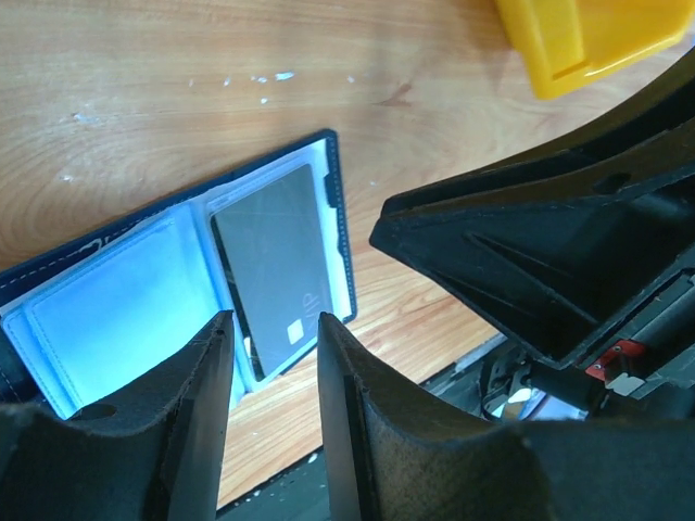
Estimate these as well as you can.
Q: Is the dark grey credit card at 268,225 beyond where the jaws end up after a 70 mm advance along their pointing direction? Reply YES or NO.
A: NO
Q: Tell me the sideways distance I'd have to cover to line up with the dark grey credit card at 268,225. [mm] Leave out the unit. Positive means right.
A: -3
